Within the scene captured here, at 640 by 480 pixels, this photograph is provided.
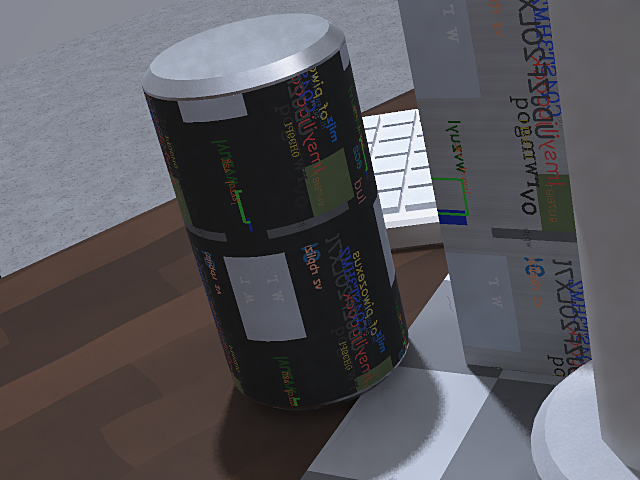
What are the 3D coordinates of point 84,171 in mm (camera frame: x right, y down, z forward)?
(-718, -209, 3269)

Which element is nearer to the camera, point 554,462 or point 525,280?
point 554,462

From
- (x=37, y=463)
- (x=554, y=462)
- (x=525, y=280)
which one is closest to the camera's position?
(x=554, y=462)

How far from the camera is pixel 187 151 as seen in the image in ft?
1.071

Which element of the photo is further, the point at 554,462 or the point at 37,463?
the point at 37,463

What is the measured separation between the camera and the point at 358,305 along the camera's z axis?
351 mm

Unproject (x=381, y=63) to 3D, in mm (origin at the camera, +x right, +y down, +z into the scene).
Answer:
(204, -586, 3560)

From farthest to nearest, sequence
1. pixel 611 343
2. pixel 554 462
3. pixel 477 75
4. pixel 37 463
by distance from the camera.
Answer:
pixel 37 463 > pixel 477 75 > pixel 554 462 > pixel 611 343

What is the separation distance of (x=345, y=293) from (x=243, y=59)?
8.2 cm

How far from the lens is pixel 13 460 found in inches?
15.10

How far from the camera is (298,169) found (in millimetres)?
324

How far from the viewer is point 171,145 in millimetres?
331

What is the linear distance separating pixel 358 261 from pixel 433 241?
0.112m

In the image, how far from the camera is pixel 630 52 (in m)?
0.204

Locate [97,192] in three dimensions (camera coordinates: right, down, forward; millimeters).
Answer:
(-642, -137, 3092)

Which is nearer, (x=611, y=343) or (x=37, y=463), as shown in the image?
(x=611, y=343)

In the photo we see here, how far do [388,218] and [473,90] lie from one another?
147 millimetres

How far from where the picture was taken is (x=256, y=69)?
0.312 meters

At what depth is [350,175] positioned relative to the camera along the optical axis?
13.27 inches

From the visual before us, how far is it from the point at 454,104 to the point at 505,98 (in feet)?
0.054

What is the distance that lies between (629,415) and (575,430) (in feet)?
0.087

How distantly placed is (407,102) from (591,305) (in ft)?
1.240

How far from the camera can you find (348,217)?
1.114 feet
